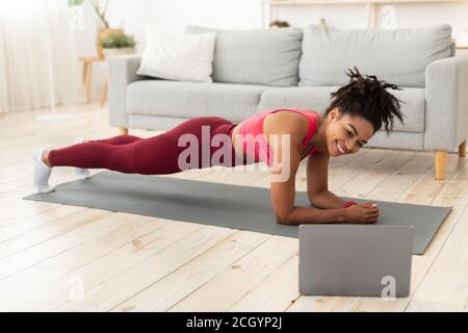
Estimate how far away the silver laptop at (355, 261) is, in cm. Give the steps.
Edge pixels: (299, 259), (411, 261)
Actual size: about 29.1 cm
Size in pixels = sqrt((411 - 299)^2 + (261 - 259)^2) = 112 px
Focal length: about 650 px
Depth = focal length * actual size / size in pixels = 650 * 29.1 / 112 = 168.9 cm
